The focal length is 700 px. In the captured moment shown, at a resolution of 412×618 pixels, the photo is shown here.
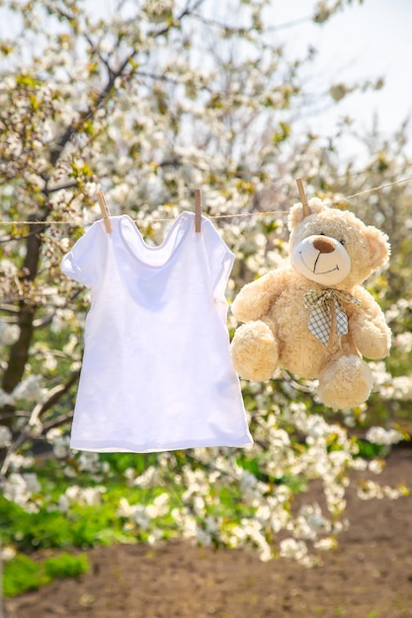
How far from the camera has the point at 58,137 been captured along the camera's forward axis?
3686 mm

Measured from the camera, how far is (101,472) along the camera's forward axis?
155 inches

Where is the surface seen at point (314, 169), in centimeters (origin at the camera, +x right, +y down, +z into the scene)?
(71, -92, 459)

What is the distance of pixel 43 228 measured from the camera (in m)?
3.10

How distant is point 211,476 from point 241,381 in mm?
598

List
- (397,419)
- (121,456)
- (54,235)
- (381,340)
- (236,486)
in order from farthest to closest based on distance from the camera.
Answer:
1. (397,419)
2. (121,456)
3. (236,486)
4. (54,235)
5. (381,340)

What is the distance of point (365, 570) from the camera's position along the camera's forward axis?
17.6 feet

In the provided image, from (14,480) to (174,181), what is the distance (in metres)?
1.89

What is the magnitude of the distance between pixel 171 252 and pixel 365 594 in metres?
3.74

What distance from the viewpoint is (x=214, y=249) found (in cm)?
219

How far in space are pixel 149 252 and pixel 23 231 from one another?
1217 millimetres

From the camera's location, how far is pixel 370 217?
27.7 feet

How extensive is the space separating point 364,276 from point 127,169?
2.39 m

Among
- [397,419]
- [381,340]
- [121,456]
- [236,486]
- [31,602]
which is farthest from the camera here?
[397,419]

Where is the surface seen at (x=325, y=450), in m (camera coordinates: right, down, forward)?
(0.67, 0.80, 3.93)

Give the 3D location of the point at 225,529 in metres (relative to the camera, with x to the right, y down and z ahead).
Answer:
(0.10, 1.16, 3.67)

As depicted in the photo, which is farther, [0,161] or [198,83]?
[198,83]

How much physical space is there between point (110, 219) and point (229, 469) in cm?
215

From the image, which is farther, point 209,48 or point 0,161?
point 209,48

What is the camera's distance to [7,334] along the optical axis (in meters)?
4.26

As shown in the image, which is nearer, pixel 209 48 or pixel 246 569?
pixel 246 569

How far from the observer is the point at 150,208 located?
4.05 metres

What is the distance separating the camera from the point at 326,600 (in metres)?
4.89
